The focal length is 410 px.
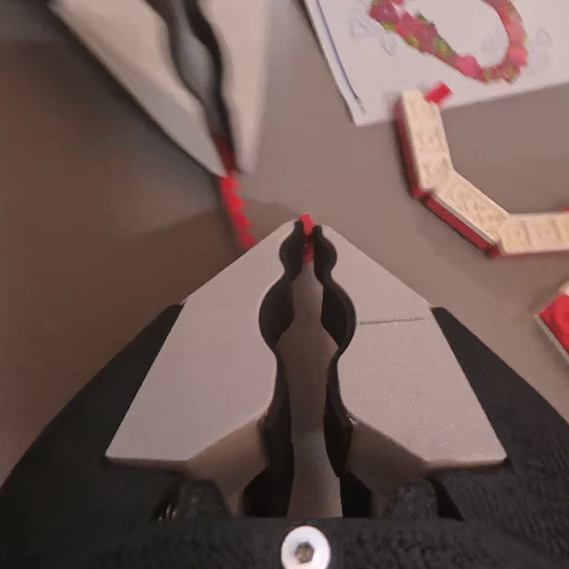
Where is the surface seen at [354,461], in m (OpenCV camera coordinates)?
(0.012, 0.031, 0.074)

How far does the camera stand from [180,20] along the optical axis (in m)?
0.182

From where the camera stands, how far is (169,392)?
7.8 cm

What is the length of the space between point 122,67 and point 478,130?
0.161 m

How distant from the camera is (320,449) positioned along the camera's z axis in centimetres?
14.6

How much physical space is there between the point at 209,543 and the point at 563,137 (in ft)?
0.786

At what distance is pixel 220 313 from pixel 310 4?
0.574 feet

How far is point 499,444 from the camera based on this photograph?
66 millimetres

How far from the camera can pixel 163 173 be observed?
0.537 feet

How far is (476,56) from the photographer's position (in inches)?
8.14

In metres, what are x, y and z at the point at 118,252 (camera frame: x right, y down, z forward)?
(-0.059, -0.012, 0.153)

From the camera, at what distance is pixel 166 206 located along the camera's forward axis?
160mm

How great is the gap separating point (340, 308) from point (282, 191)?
0.274 ft

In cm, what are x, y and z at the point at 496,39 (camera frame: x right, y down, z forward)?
(11.5, -13.3, 21.1)

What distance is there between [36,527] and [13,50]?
0.181 metres

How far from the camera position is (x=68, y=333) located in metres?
0.144

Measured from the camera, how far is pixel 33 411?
136 mm
